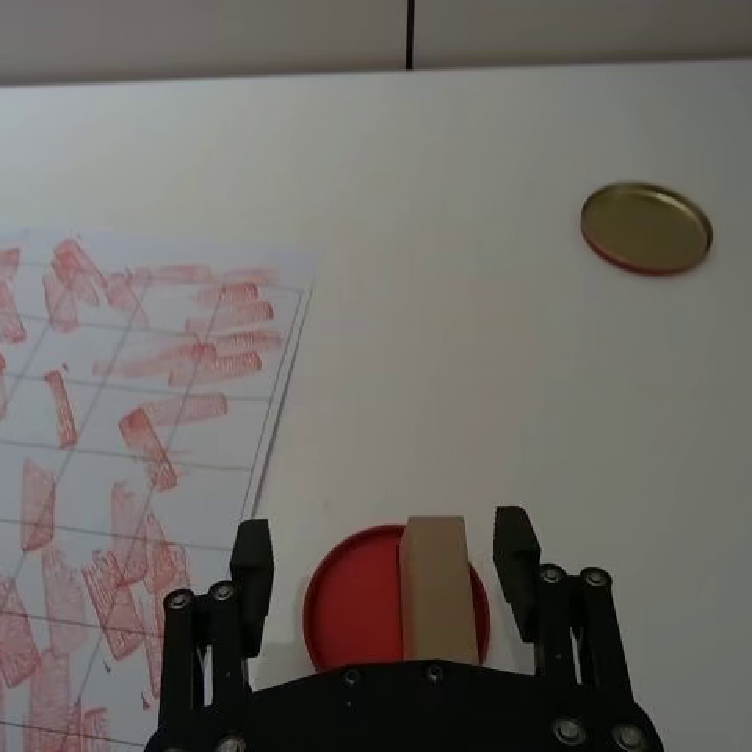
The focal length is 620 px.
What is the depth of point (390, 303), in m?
0.299
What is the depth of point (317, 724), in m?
0.107
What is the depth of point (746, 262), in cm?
31.2
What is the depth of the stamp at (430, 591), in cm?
19.8
